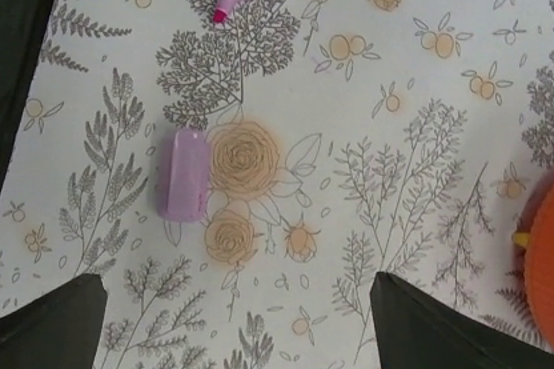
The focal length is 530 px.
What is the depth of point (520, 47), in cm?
29.3
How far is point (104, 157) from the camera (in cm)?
25.7
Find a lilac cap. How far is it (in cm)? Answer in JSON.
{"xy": [189, 167], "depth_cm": 24.8}
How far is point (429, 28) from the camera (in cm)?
28.1
